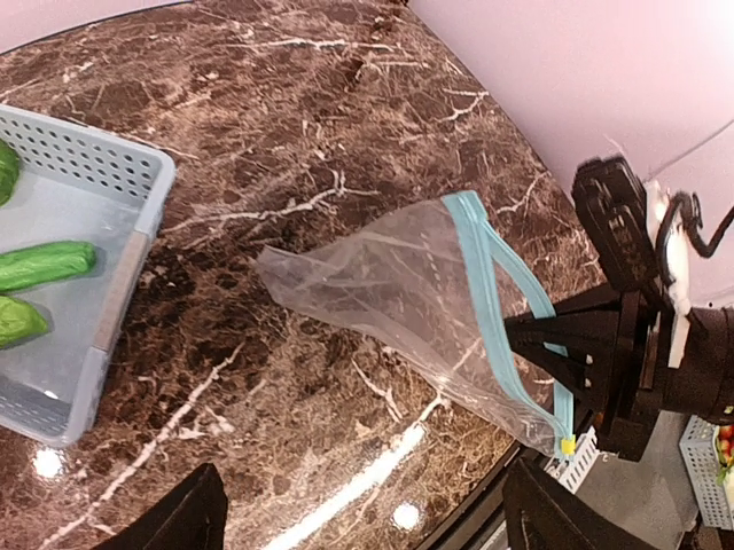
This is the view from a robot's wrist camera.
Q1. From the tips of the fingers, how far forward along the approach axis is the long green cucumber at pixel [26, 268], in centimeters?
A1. Still 15 cm.

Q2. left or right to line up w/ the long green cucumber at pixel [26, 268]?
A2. I'm going with left.

